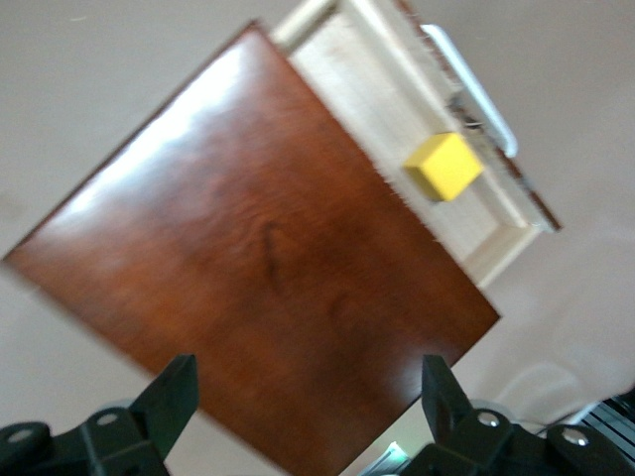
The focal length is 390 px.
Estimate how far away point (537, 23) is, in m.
0.529
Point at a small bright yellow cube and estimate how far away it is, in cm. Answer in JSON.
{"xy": [444, 166], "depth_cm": 37.1}
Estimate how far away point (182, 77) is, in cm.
45.7
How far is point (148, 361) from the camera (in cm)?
31.1
